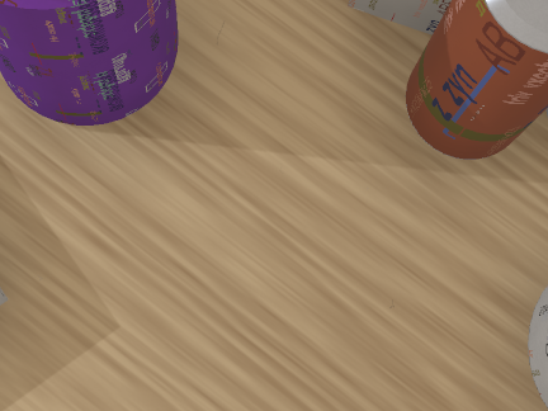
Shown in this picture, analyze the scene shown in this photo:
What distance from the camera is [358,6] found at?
0.454 metres

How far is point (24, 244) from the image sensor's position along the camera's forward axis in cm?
42.7

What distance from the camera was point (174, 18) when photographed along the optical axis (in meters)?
0.405

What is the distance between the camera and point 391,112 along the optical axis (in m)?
0.449

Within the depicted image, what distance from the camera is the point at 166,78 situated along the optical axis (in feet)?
1.431

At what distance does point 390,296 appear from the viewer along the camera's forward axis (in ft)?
1.415

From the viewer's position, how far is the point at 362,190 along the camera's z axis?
17.34 inches

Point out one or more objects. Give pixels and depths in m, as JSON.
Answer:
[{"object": "can", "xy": [523, 27], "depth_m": 0.317}]
